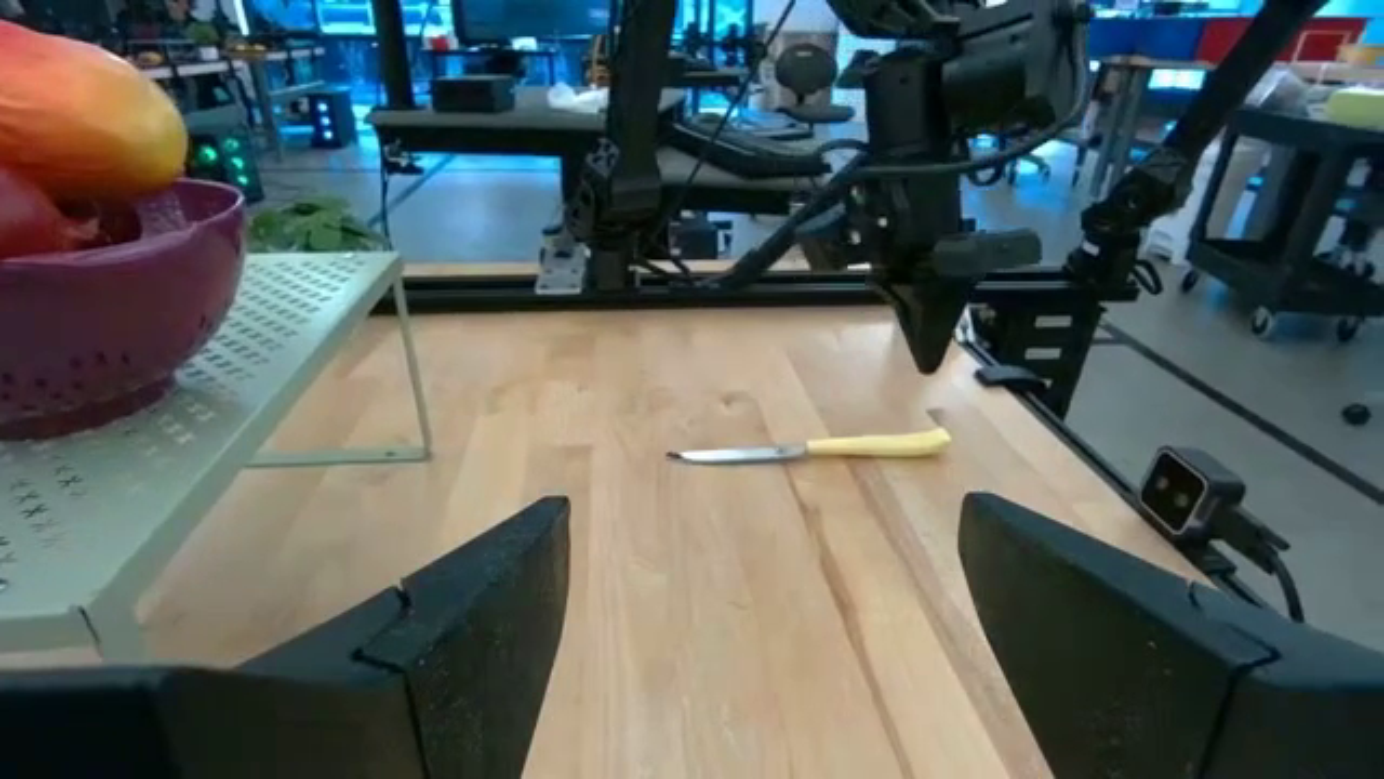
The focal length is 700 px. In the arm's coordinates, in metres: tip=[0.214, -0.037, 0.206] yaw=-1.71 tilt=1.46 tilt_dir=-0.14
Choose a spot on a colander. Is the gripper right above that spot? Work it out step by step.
Colander: pixel (109, 304)
Spot straight below the gripper: below the image
Error right in the image ≈ -0.191 m
Error up in the image ≈ 0.112 m
Image right, in the arm's axes = (cos(yaw), sin(yaw)) = (cos(-1.71), sin(-1.71)) = (-0.139, -0.990)
Image up, in the arm's axes = (-sin(yaw), cos(yaw)) = (0.990, -0.139)
Move = error right · image right + error up · image up = -0.191 · (-0.139, -0.990) + 0.112 · (0.990, -0.139) = (0.137, 0.174) m
Goal = tip + move = (0.214, -0.037) + (0.137, 0.174) = (0.351, 0.137) m
Length of the move = √(0.137² + 0.174²) = 0.221 m
Lined up (within 0.02 m)? 0.221 ≥ 0.02, so no
